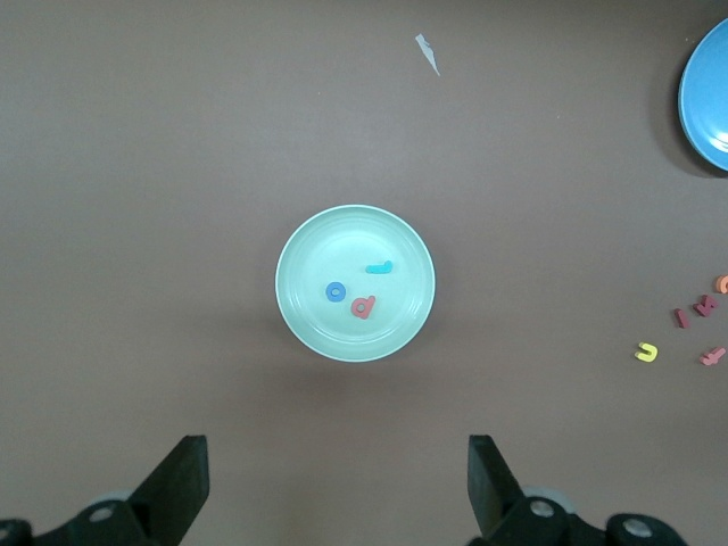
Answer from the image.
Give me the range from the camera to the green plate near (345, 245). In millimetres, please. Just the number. 563
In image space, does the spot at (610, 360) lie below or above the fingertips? above
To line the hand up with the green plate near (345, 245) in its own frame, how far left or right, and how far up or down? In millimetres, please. left by 19, up by 69
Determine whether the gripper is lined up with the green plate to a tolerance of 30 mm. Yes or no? no
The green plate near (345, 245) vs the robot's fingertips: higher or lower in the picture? higher
